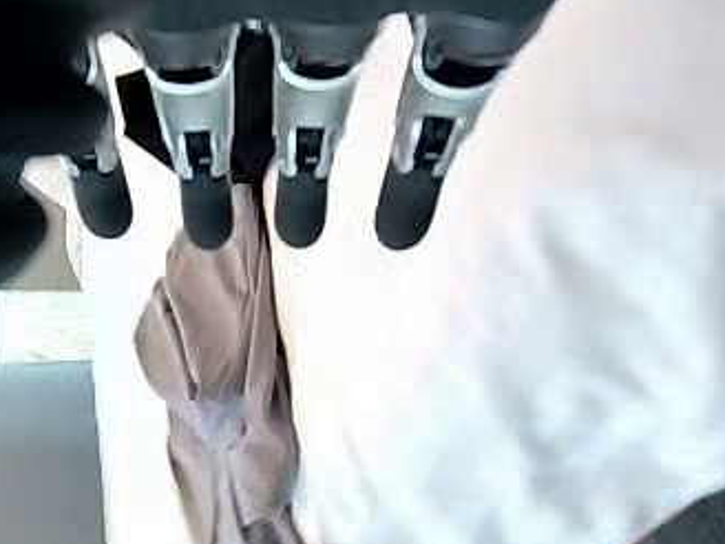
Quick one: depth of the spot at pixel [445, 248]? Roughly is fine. 0.31 metres
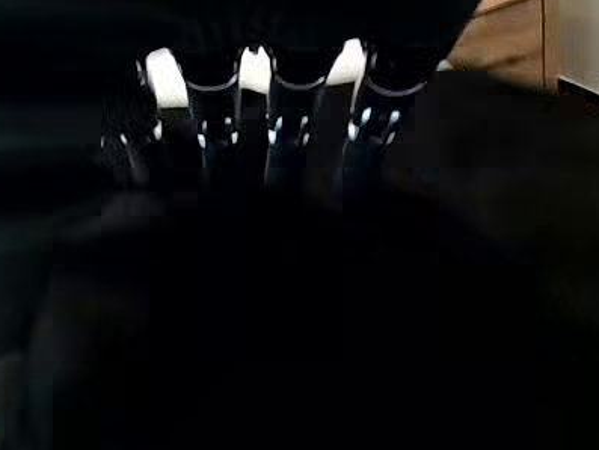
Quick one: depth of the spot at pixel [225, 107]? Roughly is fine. 0.13 metres
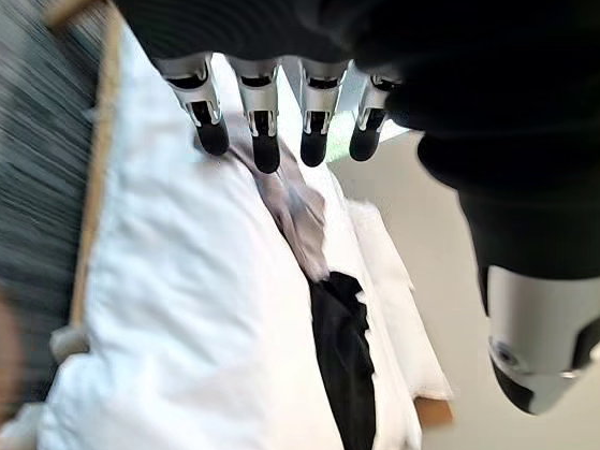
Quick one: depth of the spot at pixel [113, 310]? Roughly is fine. 0.44 metres
